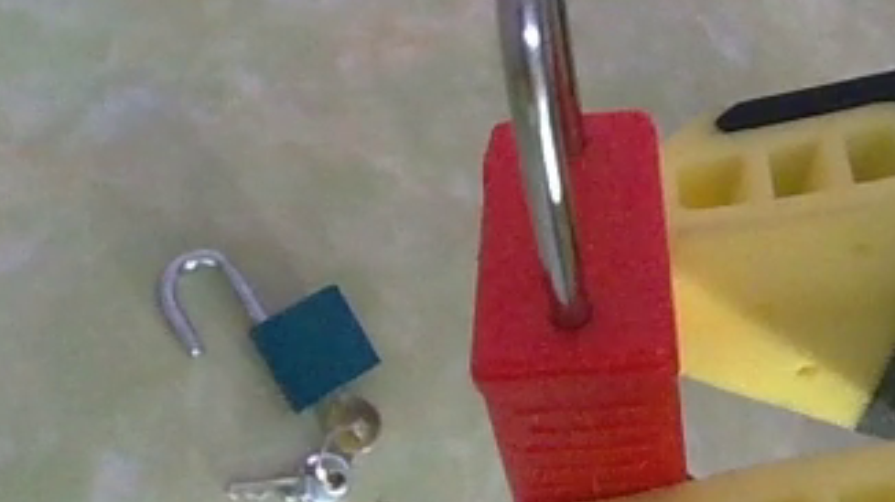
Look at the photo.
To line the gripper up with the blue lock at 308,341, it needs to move 2.9 inches to the left.
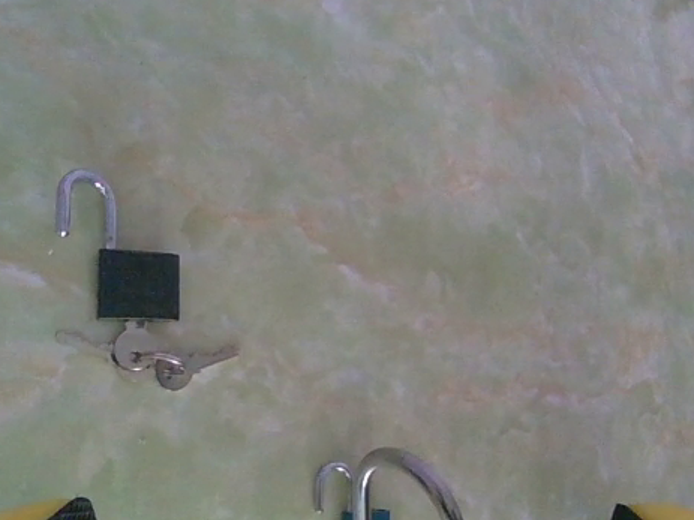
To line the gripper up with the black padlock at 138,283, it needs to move 3.4 inches to the left.
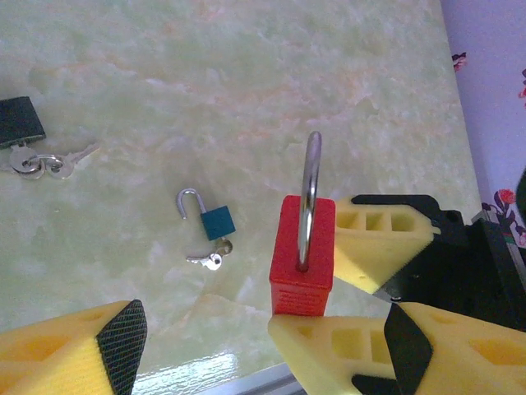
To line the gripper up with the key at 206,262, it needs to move 2.0 inches to the left.
